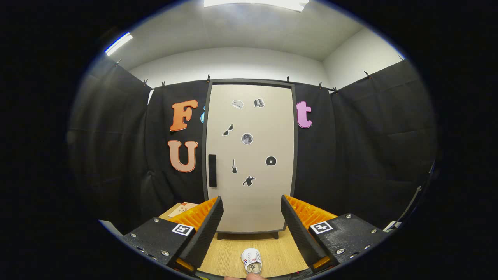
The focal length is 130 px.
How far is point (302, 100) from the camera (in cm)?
107.9
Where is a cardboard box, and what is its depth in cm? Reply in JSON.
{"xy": [179, 210], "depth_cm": 63.6}
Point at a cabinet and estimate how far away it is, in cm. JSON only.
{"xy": [251, 155], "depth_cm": 47.1}
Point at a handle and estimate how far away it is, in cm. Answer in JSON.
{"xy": [212, 170], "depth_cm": 44.6}
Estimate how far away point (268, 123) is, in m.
0.477
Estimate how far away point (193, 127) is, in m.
1.007
